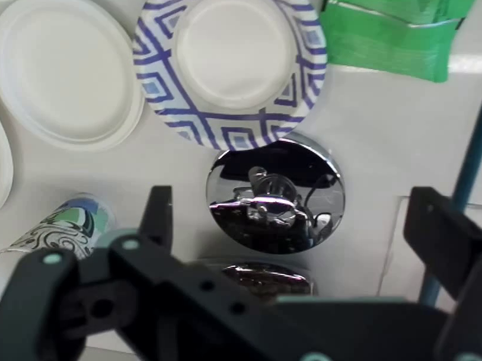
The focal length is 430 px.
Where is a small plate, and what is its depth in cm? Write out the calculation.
Position in the image: (229, 41)
Endpoints: (141, 82), (319, 24)
Apparent size = √((319 - 141)² + (82 - 24)²) = 187 px
Actual size ≈ 14.5 cm
Distance = focal length × actual size / apparent size = 430 × 14.5 / 187 = 33.3 cm
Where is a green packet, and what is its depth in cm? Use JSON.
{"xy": [398, 3], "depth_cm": 29.8}
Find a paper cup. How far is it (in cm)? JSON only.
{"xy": [82, 219], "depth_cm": 42.5}
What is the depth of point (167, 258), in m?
0.11
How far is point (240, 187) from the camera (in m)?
0.40
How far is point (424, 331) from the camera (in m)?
0.09
